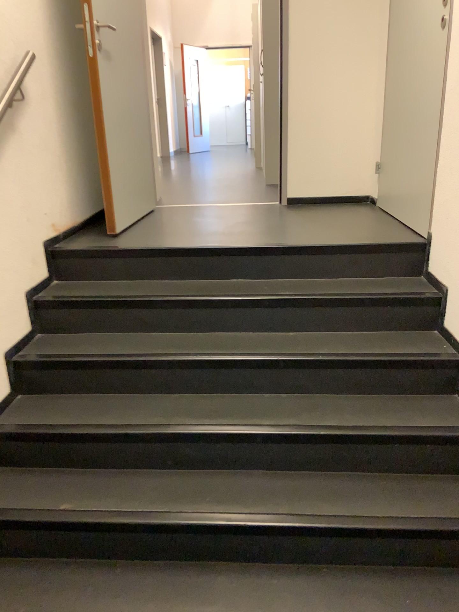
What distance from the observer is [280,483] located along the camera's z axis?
6.03ft

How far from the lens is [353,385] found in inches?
80.8

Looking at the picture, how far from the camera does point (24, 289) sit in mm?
2250

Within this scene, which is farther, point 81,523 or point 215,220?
point 215,220

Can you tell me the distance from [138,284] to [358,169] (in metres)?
1.89

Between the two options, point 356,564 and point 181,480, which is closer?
point 356,564

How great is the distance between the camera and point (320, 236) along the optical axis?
2.69 metres

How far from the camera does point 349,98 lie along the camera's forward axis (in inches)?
132

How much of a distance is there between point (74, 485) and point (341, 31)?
10.0 ft

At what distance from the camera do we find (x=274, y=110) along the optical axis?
4461 mm

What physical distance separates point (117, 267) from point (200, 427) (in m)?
1.00

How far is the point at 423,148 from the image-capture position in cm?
240

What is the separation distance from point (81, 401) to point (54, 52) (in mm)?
1818

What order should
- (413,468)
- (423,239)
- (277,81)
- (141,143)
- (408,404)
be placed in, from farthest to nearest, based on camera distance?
(277,81), (141,143), (423,239), (408,404), (413,468)

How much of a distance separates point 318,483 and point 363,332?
2.27 ft

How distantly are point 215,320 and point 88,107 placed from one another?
168cm

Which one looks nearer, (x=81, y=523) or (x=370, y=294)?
(x=81, y=523)

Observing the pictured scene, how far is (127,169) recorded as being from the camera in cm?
293

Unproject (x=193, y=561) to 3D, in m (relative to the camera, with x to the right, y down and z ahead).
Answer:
(-0.12, 0.89, 1.74)

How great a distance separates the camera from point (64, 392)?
2.13 m

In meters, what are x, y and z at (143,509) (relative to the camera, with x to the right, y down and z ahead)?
(-0.29, 0.72, 1.75)

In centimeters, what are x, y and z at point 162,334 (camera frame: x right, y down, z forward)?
(-29, 16, 225)

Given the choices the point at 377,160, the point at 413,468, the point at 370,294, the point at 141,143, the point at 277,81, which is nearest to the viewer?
the point at 413,468
